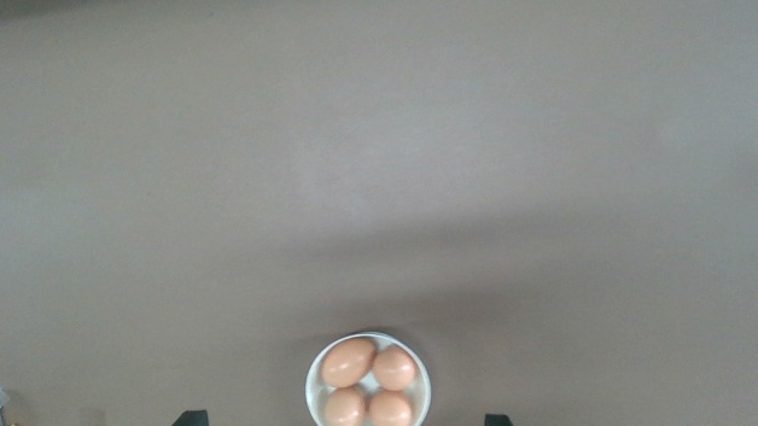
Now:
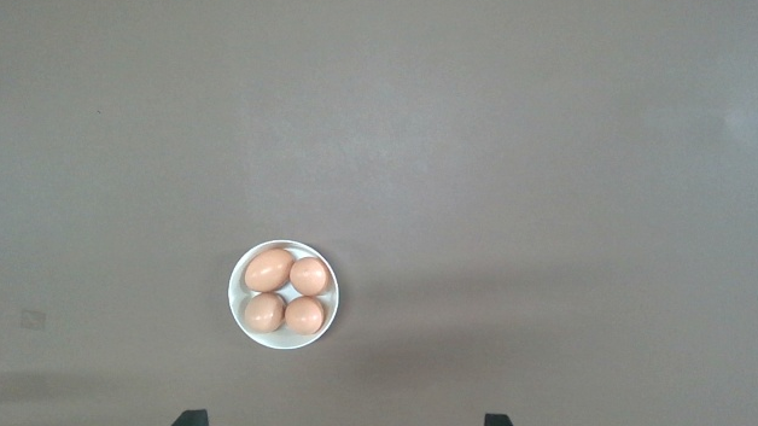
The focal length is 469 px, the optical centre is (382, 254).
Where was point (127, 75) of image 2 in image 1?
[177, 151]
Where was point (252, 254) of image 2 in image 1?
[330, 348]
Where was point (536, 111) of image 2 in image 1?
[644, 168]
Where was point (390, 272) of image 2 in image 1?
[480, 354]
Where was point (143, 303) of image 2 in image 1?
[208, 396]
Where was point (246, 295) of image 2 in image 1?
[323, 388]
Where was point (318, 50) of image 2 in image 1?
[390, 111]
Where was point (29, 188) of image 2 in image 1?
[79, 279]
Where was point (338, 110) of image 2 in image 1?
[416, 178]
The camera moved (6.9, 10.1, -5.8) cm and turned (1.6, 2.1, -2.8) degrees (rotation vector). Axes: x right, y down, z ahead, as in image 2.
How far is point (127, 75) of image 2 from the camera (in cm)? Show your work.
Match in image 1: (177, 151)
Lens distortion: small
Corrected for the turn = (177, 151) rotated by (-1.6, -2.1, 2.8) degrees = (163, 153)
Disparity in y = 153 − 75 = 78 px
Pixels from centre = 153 − 254 = -101 px
Depth = (focal length × move down − pixels from centre × move ahead) ÷ disparity = (469 × 10.1 − (-101) × (-5.8)) ÷ 78 = (4736.9 − 585.8) ÷ 78 = 4151.1 ÷ 78 = 53.2 cm
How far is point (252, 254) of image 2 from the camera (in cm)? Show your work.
Match in image 1: (330, 348)
Lens distortion: small
Corrected for the turn = (330, 348) rotated by (-1.6, -2.1, 2.8) degrees = (307, 359)
Disparity in y = 359 − 254 = 105 px
Pixels from centre = 359 − 254 = 105 px
Depth = (focal length × move down − pixels from centre × move ahead) ÷ disparity = (469 × 10.1 − 105 × (-5.8)) ÷ 105 = (4736.9 − (-609)) ÷ 105 = 5345.9 ÷ 105 = 50.9 cm
